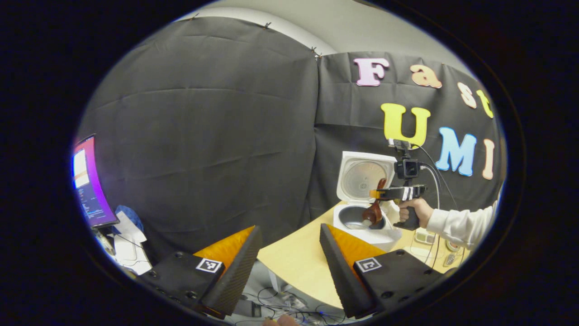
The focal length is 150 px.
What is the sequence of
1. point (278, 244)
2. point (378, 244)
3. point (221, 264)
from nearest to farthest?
1. point (221, 264)
2. point (378, 244)
3. point (278, 244)

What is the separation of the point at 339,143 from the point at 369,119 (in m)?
0.31

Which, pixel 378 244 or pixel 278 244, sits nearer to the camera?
pixel 378 244

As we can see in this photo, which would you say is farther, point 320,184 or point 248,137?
point 320,184

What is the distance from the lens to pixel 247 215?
2.757 ft

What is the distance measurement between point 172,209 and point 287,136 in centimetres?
87.0

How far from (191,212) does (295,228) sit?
0.91m

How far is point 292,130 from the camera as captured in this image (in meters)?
0.98

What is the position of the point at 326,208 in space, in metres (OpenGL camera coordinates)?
(0.328, -0.444, -1.209)

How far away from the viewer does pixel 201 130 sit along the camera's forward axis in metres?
0.57

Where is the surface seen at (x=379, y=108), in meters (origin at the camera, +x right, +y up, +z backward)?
(0.634, 0.449, -0.805)

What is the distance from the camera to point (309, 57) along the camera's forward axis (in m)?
0.96

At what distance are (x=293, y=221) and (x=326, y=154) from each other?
0.70 m

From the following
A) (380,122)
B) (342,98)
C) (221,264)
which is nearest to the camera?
(221,264)

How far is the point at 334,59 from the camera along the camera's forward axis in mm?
949

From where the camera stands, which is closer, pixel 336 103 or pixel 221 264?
pixel 221 264

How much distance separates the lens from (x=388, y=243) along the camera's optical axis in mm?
316

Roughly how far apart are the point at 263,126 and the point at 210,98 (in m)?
0.37

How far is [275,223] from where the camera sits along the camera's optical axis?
3.334ft

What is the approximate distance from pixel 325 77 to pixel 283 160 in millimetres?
937

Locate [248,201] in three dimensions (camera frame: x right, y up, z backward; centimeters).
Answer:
(-25.5, -26.0, -83.0)

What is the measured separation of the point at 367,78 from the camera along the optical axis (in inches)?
31.76

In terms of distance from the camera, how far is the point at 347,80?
92.5cm
